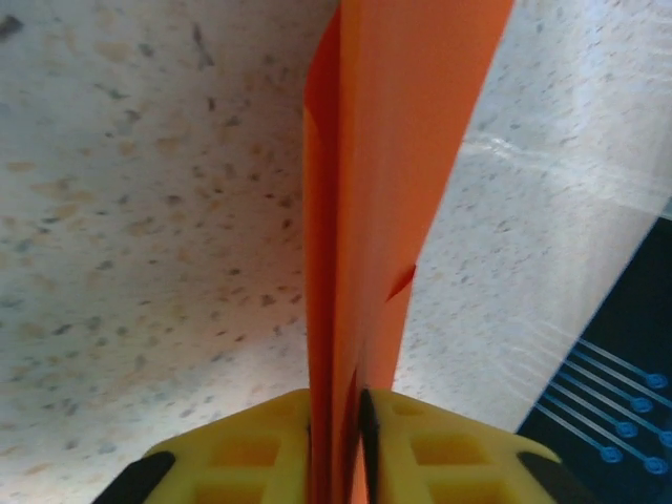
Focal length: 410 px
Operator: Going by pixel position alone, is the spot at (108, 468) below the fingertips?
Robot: Yes.
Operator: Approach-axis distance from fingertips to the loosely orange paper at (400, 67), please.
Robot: 4.2cm.
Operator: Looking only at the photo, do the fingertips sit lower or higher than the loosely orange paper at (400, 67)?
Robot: Lower.
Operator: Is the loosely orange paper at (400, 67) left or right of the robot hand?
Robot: Right.
